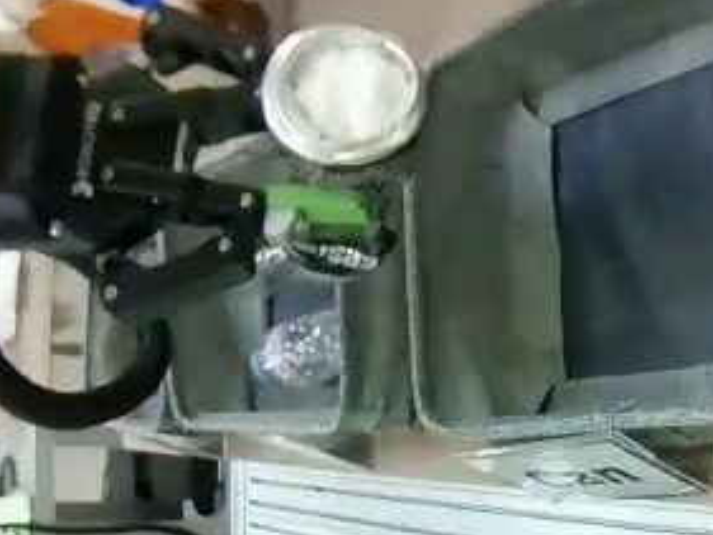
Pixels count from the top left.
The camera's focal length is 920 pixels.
Pixel (138, 120) is how far from the camera? (Unit: cm) -> Around 36.2 centimeters.
depth of pixel (417, 282)
(Unit: cm) -> Around 53.1 centimeters.
Depth estimate for pixel (551, 196), please. (Unit: cm) -> Around 54.9 centimeters.
dist pixel (234, 315) to pixel (551, 196)? (Unit: cm) -> Around 40.8 centimeters.
How far is pixel (161, 526) from me, looking through this camera? (Unit: cm) -> Around 267.1 centimeters.
Where along the depth axis is pixel (627, 171), counting from the camera? (Unit: cm) -> Around 50.1 centimeters.
Is it pixel (234, 315) or pixel (39, 247) that's farther from the camera? -> Pixel (234, 315).
